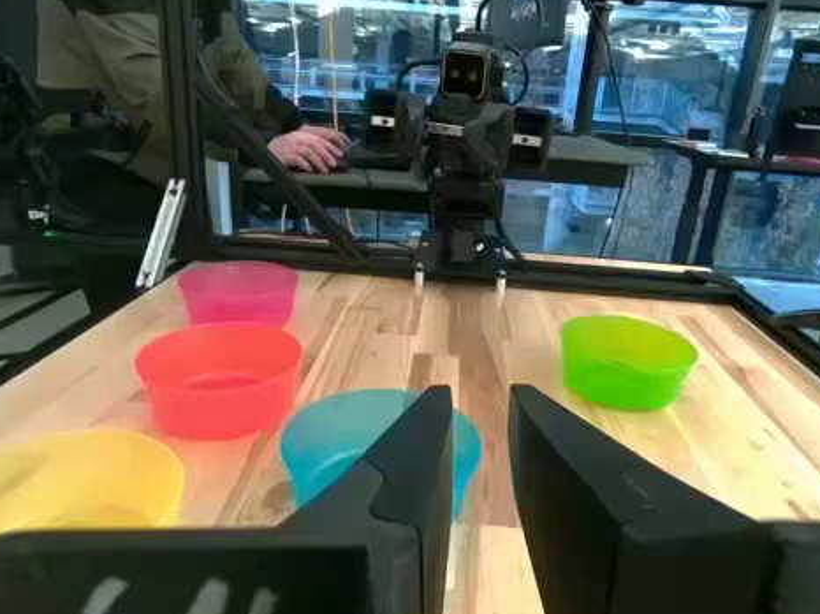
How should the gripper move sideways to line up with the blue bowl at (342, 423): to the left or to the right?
left
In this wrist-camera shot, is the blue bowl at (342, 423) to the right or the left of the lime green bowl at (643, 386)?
left
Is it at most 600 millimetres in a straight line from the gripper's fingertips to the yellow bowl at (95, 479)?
Yes
